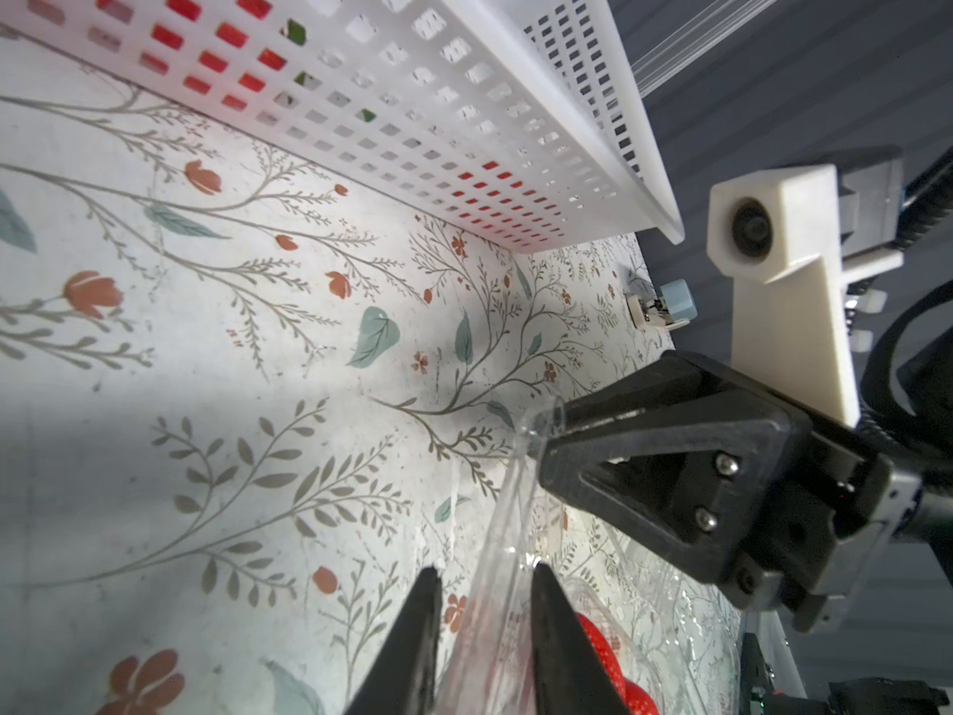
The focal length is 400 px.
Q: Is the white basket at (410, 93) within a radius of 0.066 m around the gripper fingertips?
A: Nope
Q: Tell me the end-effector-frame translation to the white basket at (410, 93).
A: Left by 0.023 m; up by 0.101 m; forward by 0.088 m
